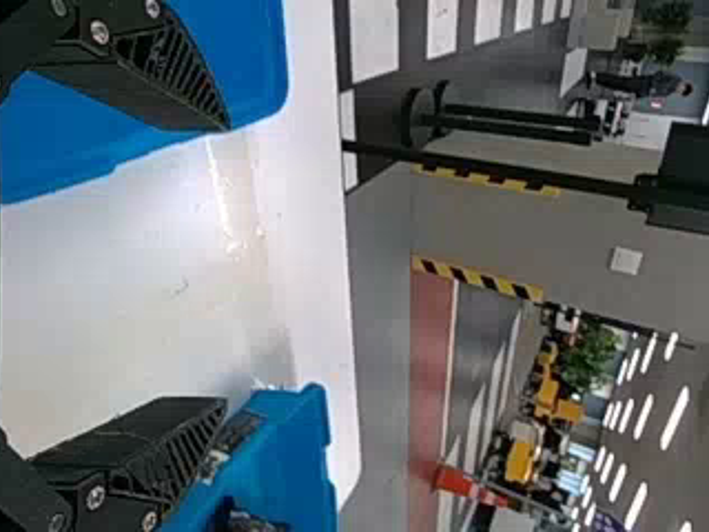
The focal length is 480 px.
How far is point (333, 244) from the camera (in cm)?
64.3
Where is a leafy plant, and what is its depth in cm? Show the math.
Pixel: (588, 357)
Edges: (571, 348), (606, 367)
Size in the image = sqrt((606 - 571)^2 + (367 - 348)^2) = 40 px
True size ≈ 83.3 cm
Distance from the camera = focal length * true size / size in the image = 480 * 83.3 / 40 = 999.6 cm
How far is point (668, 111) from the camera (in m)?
10.334
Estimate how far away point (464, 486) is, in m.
4.710
